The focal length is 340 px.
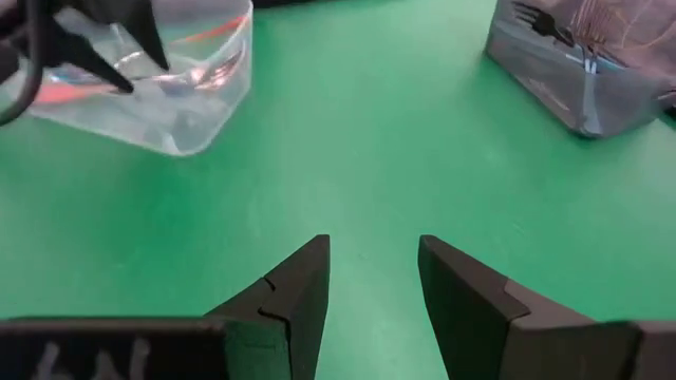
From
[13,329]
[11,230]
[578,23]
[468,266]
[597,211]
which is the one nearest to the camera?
[13,329]

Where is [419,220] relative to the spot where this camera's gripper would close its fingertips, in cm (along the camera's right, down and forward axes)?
(5.2, 0.5, 17.2)

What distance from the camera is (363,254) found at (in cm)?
25.9

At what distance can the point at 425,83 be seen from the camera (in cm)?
38.8

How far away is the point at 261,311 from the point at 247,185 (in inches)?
9.35

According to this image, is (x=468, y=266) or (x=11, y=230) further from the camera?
(x=11, y=230)

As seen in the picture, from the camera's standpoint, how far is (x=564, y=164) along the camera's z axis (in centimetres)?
33.0

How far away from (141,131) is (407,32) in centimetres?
34.2

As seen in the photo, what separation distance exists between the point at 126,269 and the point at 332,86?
0.845ft

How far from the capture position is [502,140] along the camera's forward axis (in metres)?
0.343

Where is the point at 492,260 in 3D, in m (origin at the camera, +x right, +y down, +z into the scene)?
(0.116, 0.054, 0.265)

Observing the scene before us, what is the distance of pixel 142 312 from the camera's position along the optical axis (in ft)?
0.732

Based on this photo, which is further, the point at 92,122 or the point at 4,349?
the point at 92,122

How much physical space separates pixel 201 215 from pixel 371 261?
136 mm

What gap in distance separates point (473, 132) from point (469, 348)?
0.308 meters

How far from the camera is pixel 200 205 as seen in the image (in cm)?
27.3

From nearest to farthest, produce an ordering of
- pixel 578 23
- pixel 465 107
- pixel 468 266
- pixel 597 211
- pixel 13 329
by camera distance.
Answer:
pixel 13 329 < pixel 468 266 < pixel 597 211 < pixel 465 107 < pixel 578 23

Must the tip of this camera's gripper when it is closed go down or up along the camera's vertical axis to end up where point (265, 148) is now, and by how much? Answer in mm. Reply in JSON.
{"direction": "up", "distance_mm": 58}

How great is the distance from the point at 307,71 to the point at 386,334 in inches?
11.27

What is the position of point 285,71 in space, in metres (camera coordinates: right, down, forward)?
(-0.064, -0.134, 0.380)

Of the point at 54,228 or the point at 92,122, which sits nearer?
the point at 54,228

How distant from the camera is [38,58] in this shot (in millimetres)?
208

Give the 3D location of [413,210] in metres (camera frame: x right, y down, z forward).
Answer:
(0.058, 0.016, 0.286)

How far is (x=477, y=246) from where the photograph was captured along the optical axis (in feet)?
0.889

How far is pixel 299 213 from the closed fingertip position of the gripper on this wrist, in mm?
172

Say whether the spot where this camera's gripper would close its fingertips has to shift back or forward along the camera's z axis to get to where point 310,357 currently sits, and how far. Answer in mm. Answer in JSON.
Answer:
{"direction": "back", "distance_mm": 30}

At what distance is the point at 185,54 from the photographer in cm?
38.0
